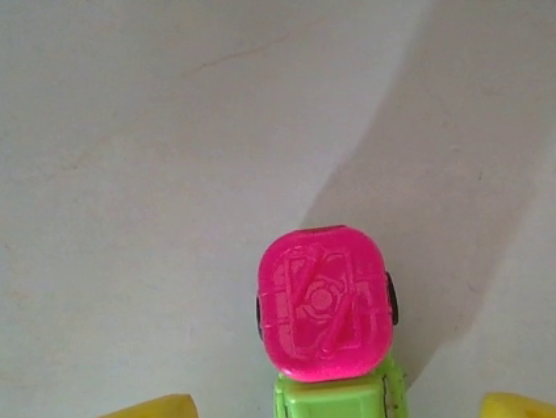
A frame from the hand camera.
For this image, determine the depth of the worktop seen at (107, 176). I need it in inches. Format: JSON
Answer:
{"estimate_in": 5}
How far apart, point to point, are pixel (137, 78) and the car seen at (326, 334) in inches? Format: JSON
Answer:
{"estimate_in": 3}
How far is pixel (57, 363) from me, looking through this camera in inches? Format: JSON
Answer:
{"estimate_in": 5}
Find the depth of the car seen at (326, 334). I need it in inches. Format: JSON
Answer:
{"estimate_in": 4}
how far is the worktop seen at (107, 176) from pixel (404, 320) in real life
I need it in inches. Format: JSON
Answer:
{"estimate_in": 3}
